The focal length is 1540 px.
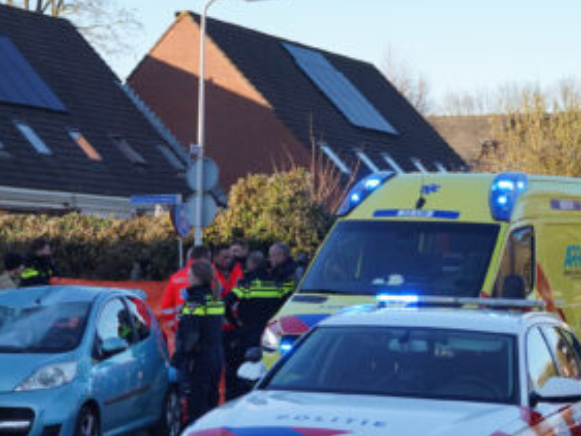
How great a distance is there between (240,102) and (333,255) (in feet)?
107

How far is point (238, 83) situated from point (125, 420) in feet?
112

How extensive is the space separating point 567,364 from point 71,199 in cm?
2530

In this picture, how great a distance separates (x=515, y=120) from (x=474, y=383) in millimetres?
42094

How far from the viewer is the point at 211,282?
1490 centimetres

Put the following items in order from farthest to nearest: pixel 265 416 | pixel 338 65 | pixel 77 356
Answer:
pixel 338 65 > pixel 77 356 > pixel 265 416

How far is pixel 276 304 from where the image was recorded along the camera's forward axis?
55.9ft

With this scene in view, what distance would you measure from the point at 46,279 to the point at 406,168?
33.5 m

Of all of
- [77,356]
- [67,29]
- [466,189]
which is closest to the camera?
[77,356]

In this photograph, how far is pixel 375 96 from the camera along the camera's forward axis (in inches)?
2246

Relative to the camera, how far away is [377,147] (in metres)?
51.0

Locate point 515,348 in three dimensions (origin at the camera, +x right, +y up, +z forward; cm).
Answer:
(137, -79, 949)

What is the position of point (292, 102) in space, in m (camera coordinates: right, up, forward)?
(0.05, 3.59, 48.26)

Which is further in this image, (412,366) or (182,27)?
(182,27)

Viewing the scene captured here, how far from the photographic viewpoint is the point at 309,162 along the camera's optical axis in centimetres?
4601

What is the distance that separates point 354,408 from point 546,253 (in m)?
7.10

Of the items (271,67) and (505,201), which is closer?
(505,201)

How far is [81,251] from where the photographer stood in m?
26.4

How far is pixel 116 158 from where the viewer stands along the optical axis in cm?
3858

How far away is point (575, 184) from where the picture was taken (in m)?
16.9

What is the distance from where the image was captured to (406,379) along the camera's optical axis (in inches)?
367

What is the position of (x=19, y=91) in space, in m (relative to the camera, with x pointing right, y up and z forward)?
(-6.57, 3.07, 37.30)

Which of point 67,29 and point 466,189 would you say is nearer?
point 466,189
